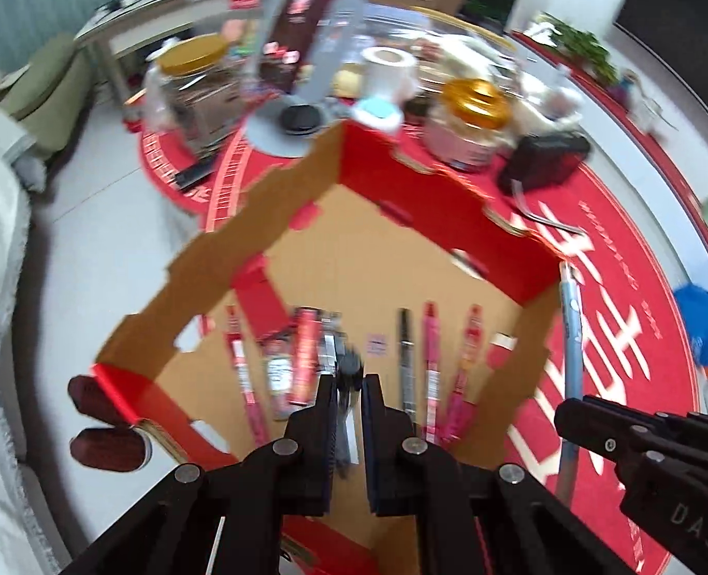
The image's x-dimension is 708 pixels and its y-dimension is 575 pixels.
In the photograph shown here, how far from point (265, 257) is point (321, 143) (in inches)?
4.61

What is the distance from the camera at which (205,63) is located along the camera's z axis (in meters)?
0.309

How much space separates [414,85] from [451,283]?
0.257 metres

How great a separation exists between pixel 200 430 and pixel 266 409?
6.2 centimetres

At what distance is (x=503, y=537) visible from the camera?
49 mm

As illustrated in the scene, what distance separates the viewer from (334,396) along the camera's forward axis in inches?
4.13

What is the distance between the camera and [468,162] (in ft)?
1.164

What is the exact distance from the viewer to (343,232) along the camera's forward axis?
0.312 meters

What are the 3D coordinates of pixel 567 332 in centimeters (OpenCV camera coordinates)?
(10.1, 2.0, 12.5)

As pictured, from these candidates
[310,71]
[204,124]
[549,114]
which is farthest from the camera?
[204,124]

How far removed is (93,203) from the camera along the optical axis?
31.93 inches

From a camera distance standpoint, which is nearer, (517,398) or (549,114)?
(517,398)

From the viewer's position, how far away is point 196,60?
0.297 metres

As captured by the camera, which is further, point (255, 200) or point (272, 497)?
point (255, 200)

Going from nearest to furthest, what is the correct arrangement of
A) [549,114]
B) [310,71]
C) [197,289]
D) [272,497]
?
[272,497] → [197,289] → [310,71] → [549,114]

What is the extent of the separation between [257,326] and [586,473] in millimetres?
371

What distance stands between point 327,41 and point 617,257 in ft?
1.571

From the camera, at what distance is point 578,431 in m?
0.100

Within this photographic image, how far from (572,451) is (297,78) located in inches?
15.02

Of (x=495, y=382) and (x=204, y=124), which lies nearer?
(x=495, y=382)

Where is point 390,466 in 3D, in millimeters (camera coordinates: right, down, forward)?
(10, 46, 73)

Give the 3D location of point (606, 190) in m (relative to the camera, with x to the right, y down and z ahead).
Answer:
(0.463, -0.186, 0.429)

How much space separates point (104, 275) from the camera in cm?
71.8
